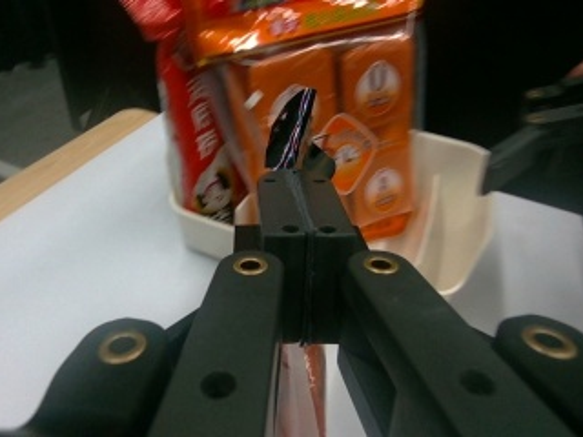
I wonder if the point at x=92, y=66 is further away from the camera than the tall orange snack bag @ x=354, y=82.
yes

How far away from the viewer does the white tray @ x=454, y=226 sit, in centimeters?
34.4

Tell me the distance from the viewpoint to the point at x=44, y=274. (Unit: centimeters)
30.3

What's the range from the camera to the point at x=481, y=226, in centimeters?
28.0

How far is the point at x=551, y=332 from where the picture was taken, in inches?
2.4

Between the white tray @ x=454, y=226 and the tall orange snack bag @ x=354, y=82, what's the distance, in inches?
6.0

